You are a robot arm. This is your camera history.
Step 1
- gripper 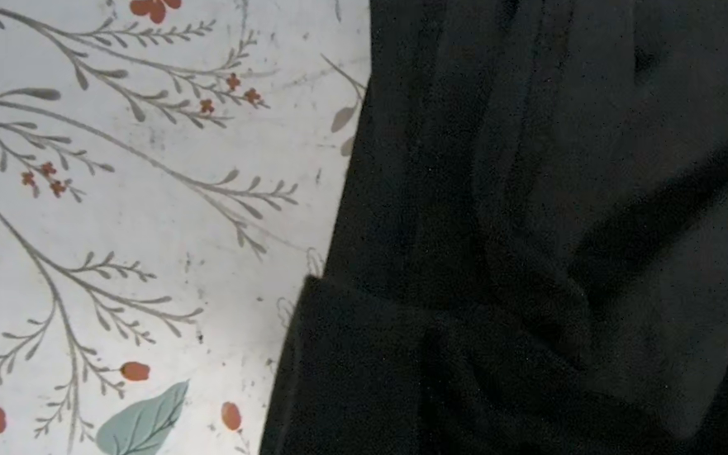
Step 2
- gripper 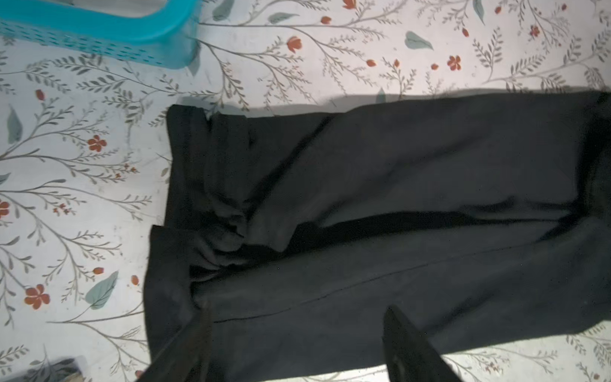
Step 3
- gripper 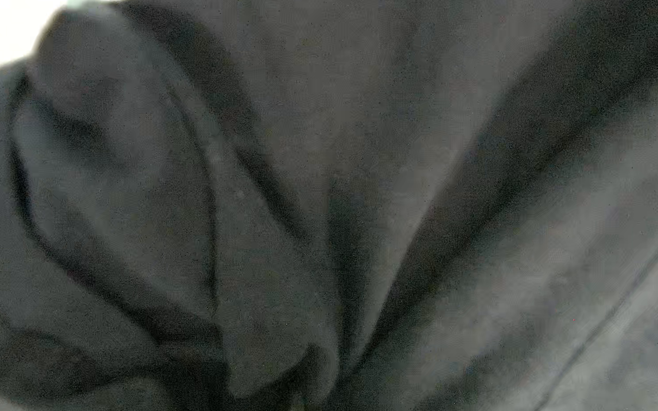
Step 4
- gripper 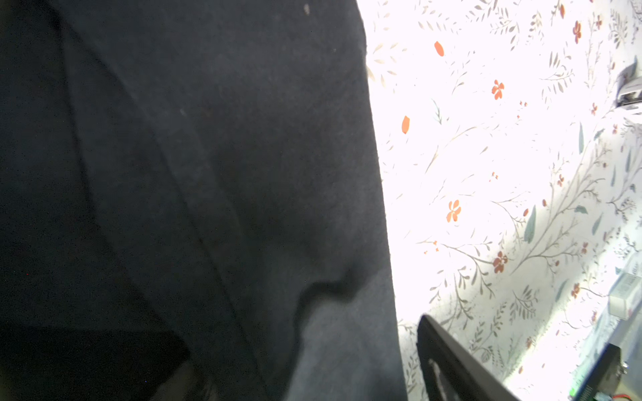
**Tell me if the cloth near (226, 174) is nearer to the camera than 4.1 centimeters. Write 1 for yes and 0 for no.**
0

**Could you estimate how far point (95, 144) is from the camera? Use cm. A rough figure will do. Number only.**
7

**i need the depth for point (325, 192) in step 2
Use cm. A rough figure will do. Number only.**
23

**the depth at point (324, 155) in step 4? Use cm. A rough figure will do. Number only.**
11

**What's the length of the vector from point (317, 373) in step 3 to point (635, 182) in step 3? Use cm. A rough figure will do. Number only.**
9

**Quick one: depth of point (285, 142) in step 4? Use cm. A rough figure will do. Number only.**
10

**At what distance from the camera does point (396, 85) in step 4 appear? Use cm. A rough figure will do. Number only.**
13

